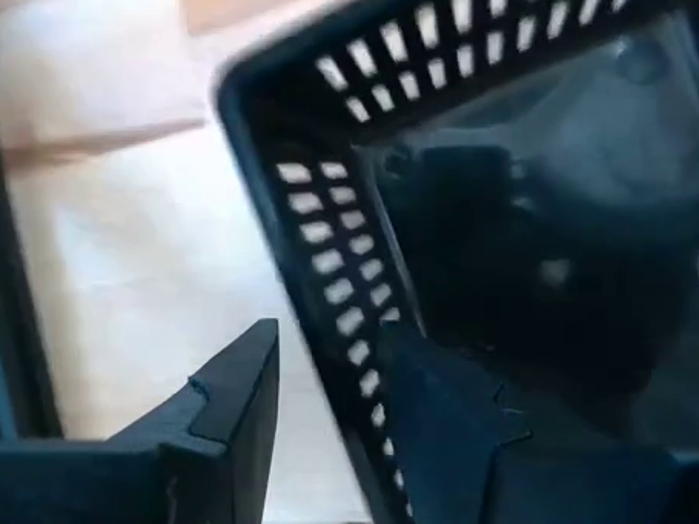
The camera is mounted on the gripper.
Q1. In the gripper's frame of reference, is the black basket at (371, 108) up or down from the jaws' axis, and how much? Use mm. Leave out the unit. Positive means up.
A1. 47

Q2. Looking down the gripper's axis, how far ahead of the tips is the black basket? Use mm. Leave out the unit.
A2. 41

Q3. lateral delta fingertips to the black basket
Use mm. Leave out the unit. Use signs: + is right.
A3. 11

